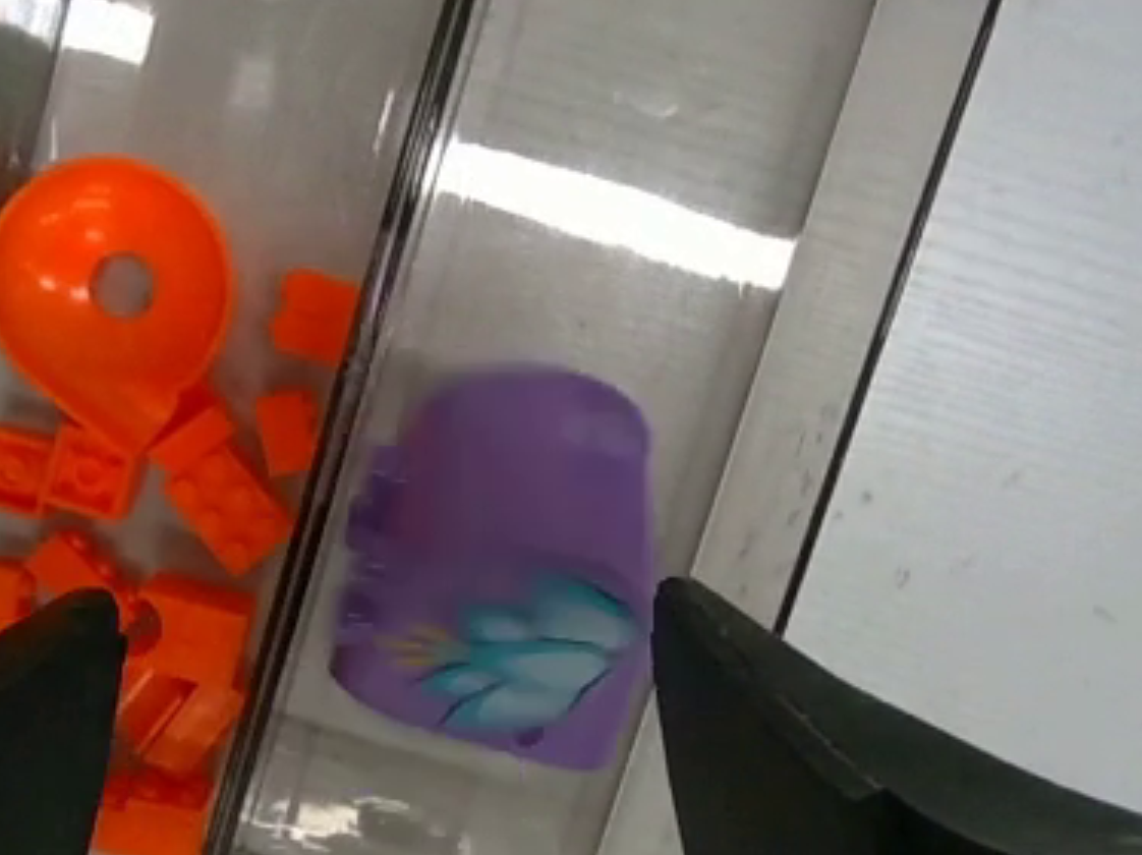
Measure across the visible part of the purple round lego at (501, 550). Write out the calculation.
Physical size ≈ 7.4 cm
Opposite edges: (481, 743), (522, 366)
Size in the image = √((522 − 481)² + (743 − 366)²) = 379 px
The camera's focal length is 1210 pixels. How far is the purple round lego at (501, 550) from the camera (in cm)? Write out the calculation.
Depth = focal length × physical size / size in the image = 1210 × 7.4 / 379 = 23.6 cm
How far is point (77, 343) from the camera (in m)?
0.23
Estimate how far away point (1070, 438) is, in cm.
24.8
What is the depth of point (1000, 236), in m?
0.24
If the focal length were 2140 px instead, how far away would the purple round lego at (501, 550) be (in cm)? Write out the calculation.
Depth = focal length × physical size / size in the image = 2140 × 7.4 / 379 = 41.8 cm
